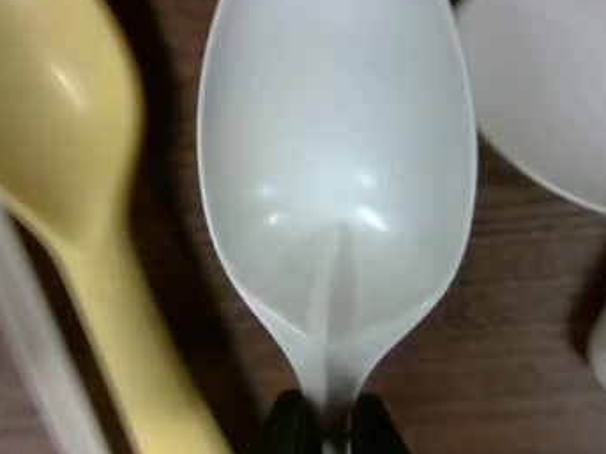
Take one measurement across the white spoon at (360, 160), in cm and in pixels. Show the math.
True size ~ 4.2 cm
Endpoints: (200, 160), (476, 160)
Apparent size = 476 - 200 = 276 px
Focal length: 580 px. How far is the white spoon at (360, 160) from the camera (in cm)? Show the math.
Depth = focal length * true size / apparent size = 580 * 4.2 / 276 = 8.8 cm
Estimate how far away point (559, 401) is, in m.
0.115
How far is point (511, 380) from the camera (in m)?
0.114
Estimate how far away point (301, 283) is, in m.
0.089
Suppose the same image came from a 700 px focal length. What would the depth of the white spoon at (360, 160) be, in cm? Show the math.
Depth = focal length * true size / apparent size = 700 * 4.2 / 276 = 10.7 cm
